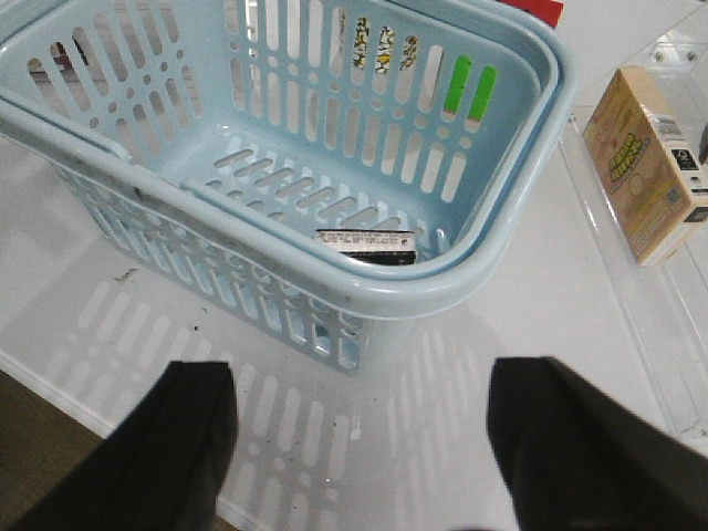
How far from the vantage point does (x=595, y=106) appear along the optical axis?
0.54 meters

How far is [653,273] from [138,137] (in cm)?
43.8

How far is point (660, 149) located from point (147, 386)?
0.42m

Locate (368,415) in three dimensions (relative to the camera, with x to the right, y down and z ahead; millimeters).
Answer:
(13, 114, 382)

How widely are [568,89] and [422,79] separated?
0.368 ft

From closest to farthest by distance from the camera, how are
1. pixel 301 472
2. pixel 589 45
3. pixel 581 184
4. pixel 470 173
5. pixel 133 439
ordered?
pixel 133 439, pixel 301 472, pixel 470 173, pixel 581 184, pixel 589 45

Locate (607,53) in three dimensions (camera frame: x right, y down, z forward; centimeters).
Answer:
(29.3, -22.7, 62.6)

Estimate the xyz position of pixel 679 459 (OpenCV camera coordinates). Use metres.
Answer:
(0.044, 0.028, 0.074)

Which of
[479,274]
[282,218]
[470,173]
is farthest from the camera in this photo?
[282,218]

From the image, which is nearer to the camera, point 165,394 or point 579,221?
point 165,394

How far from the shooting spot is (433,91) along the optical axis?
397 millimetres

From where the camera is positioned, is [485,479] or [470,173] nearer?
[485,479]

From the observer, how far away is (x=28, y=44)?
0.32m

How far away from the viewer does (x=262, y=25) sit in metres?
0.42

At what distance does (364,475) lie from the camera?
14.18 inches

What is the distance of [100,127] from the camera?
0.39m

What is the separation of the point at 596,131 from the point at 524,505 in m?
0.49

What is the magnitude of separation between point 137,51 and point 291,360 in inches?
9.97

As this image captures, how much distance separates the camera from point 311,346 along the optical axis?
1.235 feet

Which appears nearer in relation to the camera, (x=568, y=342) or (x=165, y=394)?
(x=165, y=394)

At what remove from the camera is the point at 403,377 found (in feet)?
1.31

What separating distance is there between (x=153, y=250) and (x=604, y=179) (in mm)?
394

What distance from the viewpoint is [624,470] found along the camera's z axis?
0.07 m
